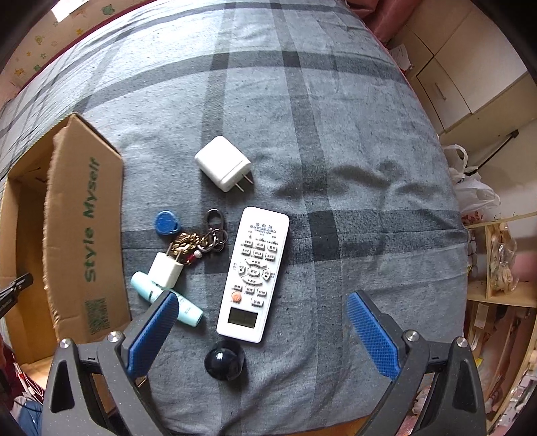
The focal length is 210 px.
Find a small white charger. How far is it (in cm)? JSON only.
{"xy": [165, 270], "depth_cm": 18.9}
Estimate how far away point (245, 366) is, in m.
0.19
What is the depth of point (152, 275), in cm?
18.7
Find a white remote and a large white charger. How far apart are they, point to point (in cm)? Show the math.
White remote: pixel (253, 273), depth ≈ 19.6 cm
Large white charger: pixel (223, 162), depth ≈ 20.2 cm
Gap in the image plane ≈ 11.6 cm
Depth gap = 20.2 - 19.6 = 0.6 cm
Total distance = sqrt(gap in the image plane^2 + depth gap^2) = sqrt(11.6^2 + 0.6^2) = 11.6 cm
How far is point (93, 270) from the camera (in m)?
0.15
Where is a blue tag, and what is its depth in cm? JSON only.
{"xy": [166, 223], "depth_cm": 20.9}
